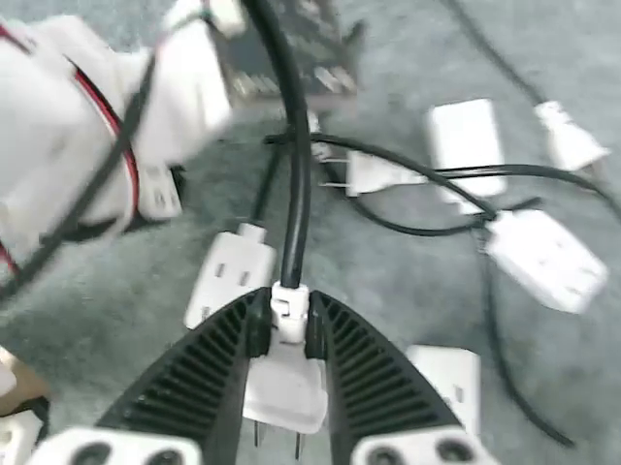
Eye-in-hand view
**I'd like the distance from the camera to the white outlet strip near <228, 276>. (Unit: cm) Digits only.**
21.0

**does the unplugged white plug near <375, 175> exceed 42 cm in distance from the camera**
No

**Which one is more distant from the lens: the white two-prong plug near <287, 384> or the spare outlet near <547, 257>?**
spare outlet

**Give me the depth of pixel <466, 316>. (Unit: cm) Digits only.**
22.9

